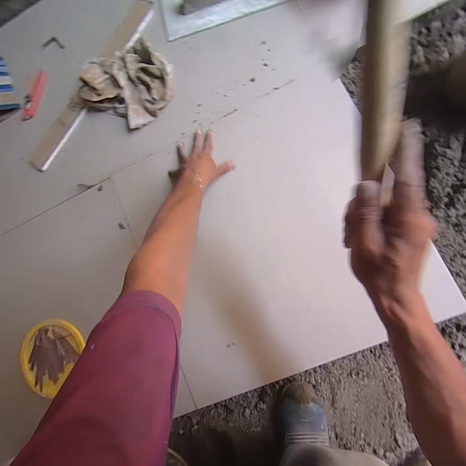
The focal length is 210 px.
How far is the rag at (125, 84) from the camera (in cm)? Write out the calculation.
Endpoints: (78, 88), (173, 88)
True size ≈ 23.9 cm
Size in pixels = 173 − 78 = 95 px
Distance from the camera = focal length × true size / size in pixels = 210 × 23.9 / 95 = 52.8 cm
